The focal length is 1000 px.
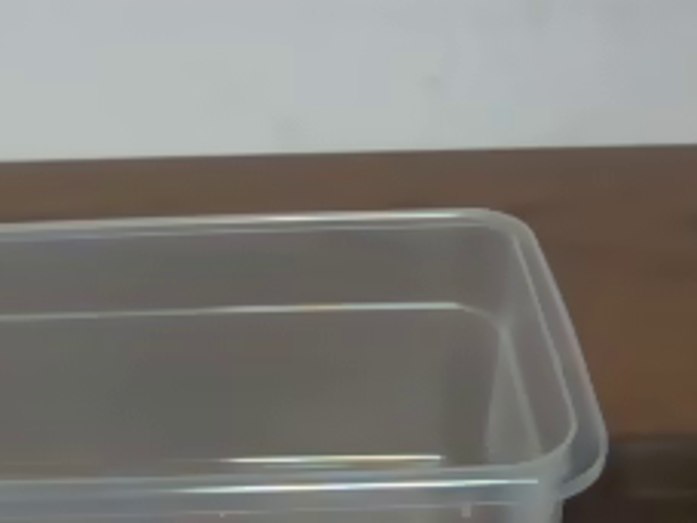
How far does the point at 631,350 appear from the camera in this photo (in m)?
0.427

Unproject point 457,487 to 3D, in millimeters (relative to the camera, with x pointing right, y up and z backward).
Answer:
(23, -49, -215)

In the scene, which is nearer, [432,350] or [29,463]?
[432,350]

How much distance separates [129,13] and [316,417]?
0.319 metres

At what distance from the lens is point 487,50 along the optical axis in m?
0.584

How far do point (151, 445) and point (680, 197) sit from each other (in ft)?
1.084

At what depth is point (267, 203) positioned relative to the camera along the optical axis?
562 mm

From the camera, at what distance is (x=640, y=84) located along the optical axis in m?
0.591

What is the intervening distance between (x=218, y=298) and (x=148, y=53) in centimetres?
29.8

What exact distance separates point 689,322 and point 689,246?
72 millimetres

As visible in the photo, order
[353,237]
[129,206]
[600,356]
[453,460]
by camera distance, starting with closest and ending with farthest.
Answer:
[353,237] < [453,460] < [600,356] < [129,206]

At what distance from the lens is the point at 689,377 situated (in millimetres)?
407

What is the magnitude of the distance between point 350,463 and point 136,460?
0.080 meters

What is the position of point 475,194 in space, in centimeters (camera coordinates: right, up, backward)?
(7.0, 3.7, -56.4)

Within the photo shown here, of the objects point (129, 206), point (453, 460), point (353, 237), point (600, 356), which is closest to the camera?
point (353, 237)

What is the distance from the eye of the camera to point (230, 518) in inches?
8.69

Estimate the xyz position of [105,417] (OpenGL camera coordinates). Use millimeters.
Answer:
(-89, -57, -357)

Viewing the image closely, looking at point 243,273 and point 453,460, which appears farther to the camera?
point 453,460

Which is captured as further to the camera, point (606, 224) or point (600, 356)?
point (606, 224)

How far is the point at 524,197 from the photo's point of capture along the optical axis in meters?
0.558

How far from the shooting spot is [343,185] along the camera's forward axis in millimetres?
578

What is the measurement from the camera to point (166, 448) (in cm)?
36.5

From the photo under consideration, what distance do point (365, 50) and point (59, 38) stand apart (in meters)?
0.180
